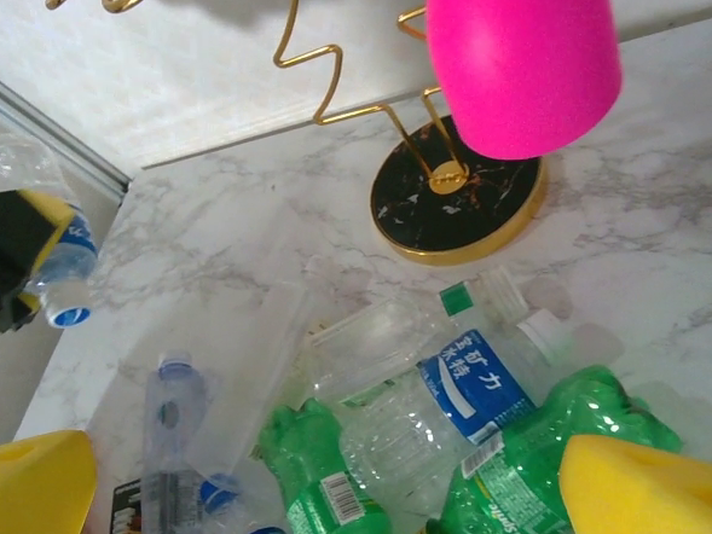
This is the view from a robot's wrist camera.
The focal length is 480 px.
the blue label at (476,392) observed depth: 27.9 cm
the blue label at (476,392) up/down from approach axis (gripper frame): down 10.7 cm
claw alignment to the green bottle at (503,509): right 9.2 cm, down 14.3 cm
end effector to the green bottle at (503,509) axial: 10.5 cm
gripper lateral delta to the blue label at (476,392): right 8.7 cm
